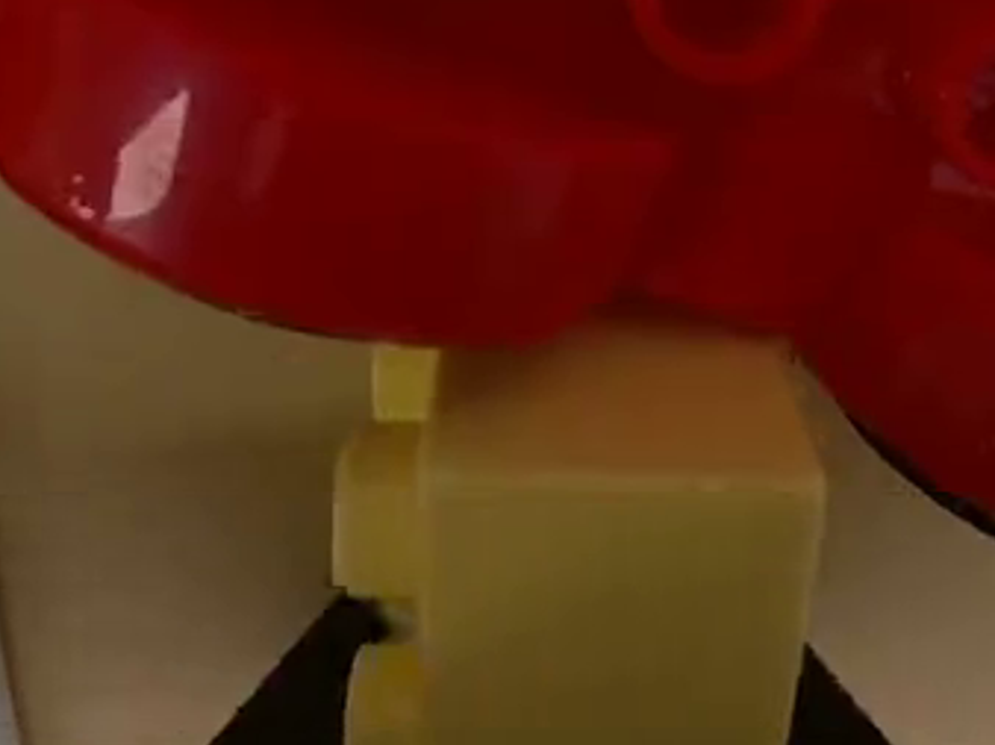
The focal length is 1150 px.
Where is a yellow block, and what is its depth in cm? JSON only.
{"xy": [593, 531], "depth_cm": 6.0}
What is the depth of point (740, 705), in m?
0.063
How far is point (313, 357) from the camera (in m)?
0.087
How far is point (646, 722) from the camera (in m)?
0.063
